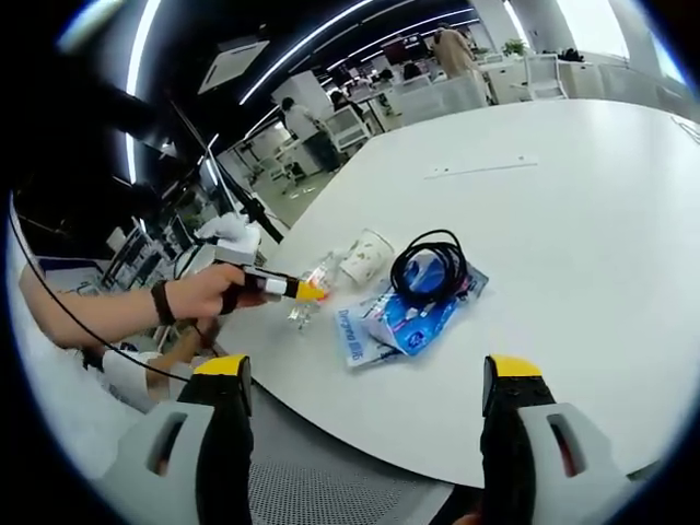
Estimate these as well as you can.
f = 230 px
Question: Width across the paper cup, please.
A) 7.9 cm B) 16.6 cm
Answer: A

